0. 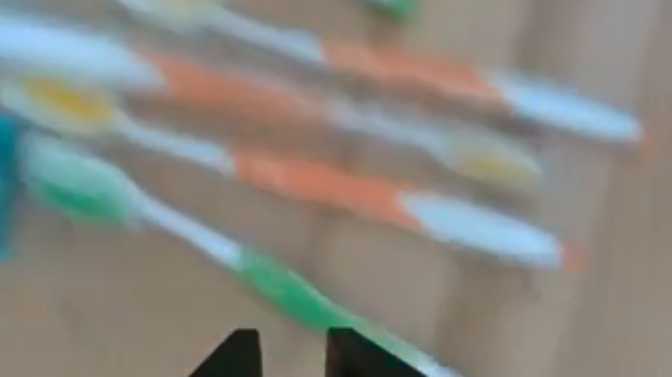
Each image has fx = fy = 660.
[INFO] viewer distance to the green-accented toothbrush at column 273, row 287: 192 mm
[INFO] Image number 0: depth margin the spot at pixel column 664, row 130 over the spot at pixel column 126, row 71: 65 mm
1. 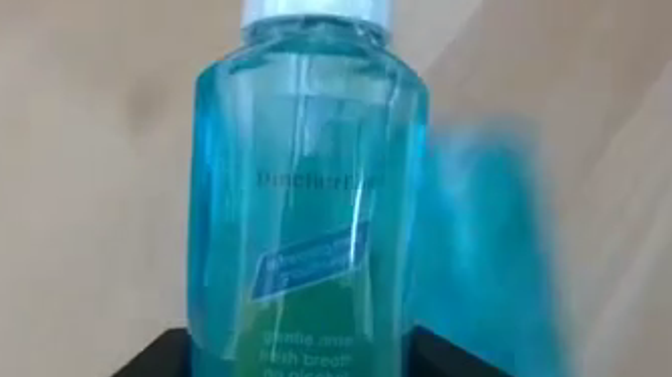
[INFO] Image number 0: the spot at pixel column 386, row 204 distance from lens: 206 mm
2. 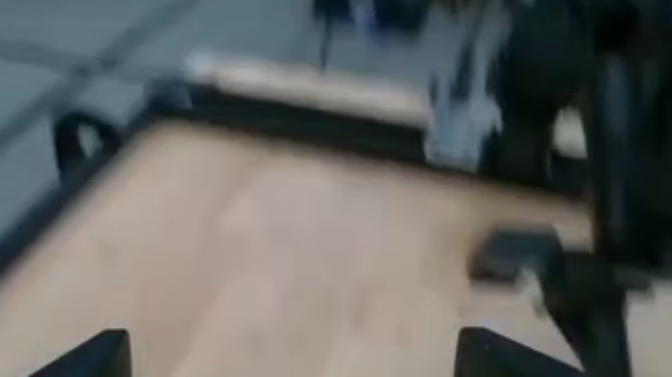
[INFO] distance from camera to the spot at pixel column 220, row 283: 489 mm
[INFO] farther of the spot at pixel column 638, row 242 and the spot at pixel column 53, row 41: the spot at pixel column 53, row 41
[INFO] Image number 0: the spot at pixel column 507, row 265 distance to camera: 220 mm
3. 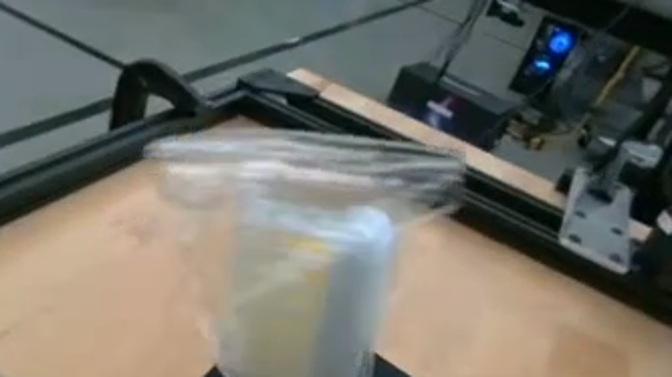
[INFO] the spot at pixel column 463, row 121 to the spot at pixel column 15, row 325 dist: 2997 mm
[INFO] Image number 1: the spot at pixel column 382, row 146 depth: 90 mm
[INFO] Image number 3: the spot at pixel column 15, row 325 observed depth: 281 mm
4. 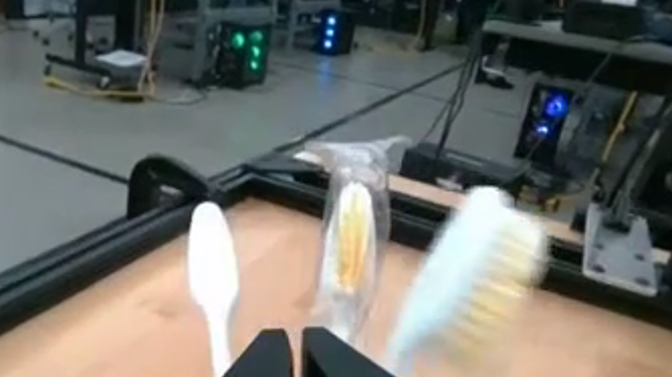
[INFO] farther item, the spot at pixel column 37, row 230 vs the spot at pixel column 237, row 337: the spot at pixel column 37, row 230
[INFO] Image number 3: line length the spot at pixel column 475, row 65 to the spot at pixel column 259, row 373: 4302 mm
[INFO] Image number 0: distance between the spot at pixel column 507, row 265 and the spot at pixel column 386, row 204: 46 mm
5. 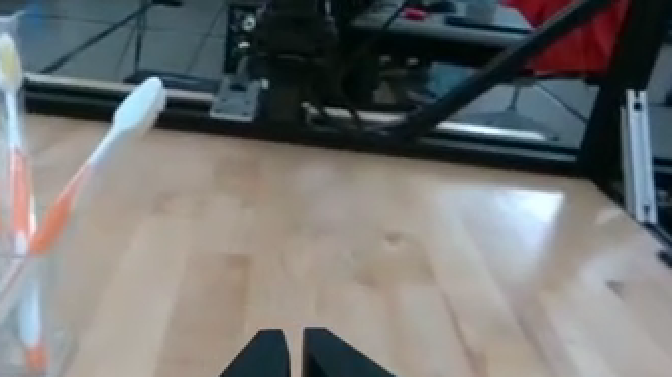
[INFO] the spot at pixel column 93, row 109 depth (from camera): 722 mm
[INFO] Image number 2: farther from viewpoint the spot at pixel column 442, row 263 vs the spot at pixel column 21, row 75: the spot at pixel column 21, row 75
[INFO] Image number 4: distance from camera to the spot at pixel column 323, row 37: 6153 mm
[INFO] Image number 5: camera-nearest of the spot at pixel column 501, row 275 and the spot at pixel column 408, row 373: the spot at pixel column 408, row 373
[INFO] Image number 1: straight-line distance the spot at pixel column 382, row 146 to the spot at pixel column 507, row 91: 97 mm
